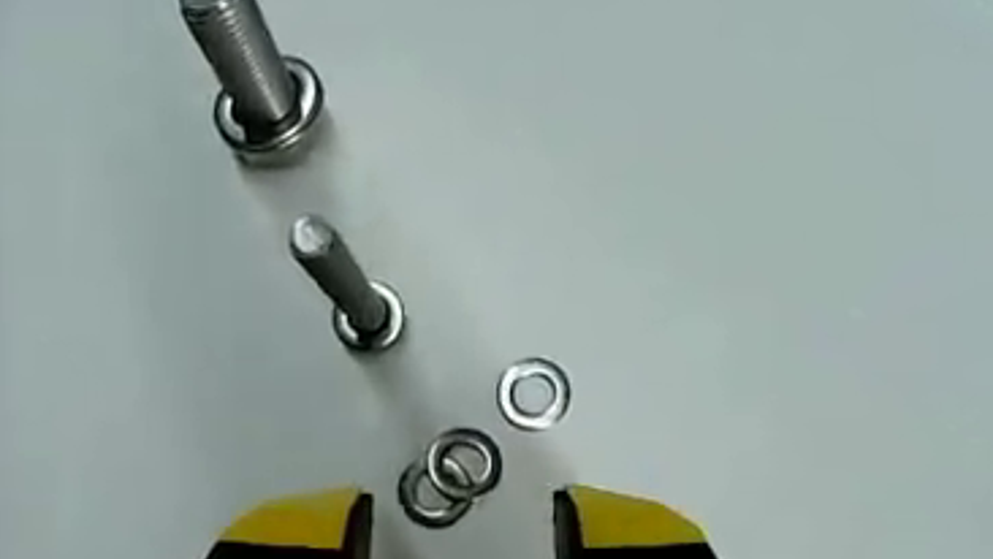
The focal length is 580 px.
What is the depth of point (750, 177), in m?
0.167
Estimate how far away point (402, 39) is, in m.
0.201
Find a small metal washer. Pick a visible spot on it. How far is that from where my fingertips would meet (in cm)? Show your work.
Where the fingertips would meet: at (484, 476), depth ≈ 12.8 cm
Small metal washer: at (533, 367), depth ≈ 15.1 cm
Forward = object depth - fingertip depth = 15.1 - 12.8 = 2.3 cm
Right of the fingertips ≈ 1.5 cm
Down from the fingertips ≈ -2.2 cm
Distance = sqrt(forward^2 + right^2 + down^2) = sqrt(2.3^2 + 1.5^2 + (-2.2)^2) = 3.5 cm
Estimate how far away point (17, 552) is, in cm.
13.7
